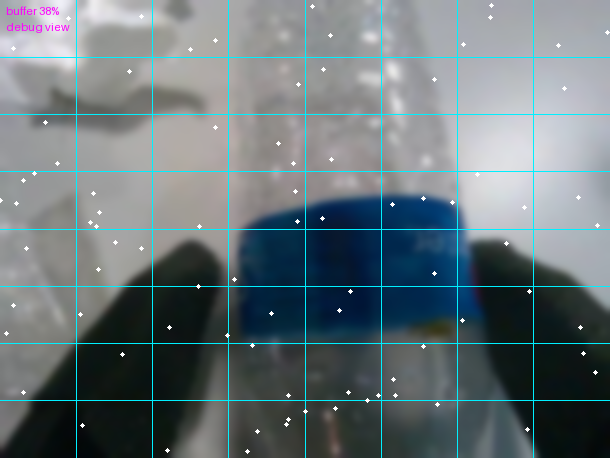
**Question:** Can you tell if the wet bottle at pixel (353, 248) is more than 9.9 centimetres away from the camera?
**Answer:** No

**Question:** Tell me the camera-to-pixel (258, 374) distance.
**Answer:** 7.6 centimetres

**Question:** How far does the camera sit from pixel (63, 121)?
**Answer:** 14.2 centimetres

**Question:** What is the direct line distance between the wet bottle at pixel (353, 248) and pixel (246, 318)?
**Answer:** 2.9 centimetres

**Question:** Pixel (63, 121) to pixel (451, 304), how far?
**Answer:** 14.7 centimetres

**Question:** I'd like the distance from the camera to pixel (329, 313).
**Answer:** 7.3 centimetres

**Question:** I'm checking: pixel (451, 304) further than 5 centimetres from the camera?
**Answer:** Yes

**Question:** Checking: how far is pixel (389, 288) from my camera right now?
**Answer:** 7.3 centimetres

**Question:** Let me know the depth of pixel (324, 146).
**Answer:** 8.7 centimetres

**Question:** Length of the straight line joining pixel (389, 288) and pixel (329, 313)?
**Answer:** 1.2 centimetres

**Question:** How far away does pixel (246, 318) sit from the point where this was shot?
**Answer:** 8.4 centimetres

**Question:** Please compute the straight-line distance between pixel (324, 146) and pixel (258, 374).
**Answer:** 5.0 centimetres

